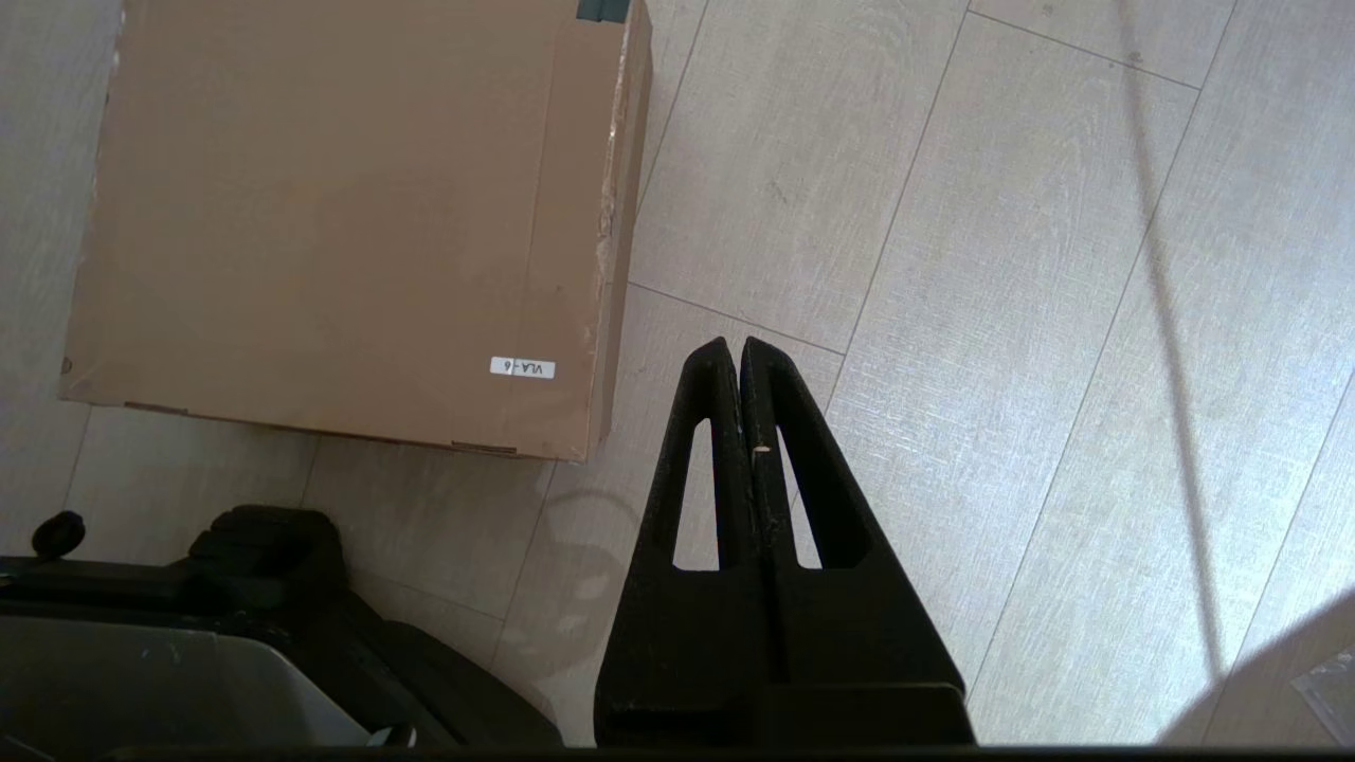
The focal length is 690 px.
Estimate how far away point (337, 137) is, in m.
0.456
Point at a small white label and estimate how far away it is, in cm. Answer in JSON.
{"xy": [505, 366], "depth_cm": 45.4}
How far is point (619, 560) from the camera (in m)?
0.641
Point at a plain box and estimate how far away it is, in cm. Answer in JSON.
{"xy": [368, 173], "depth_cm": 45.6}
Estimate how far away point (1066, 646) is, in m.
0.658
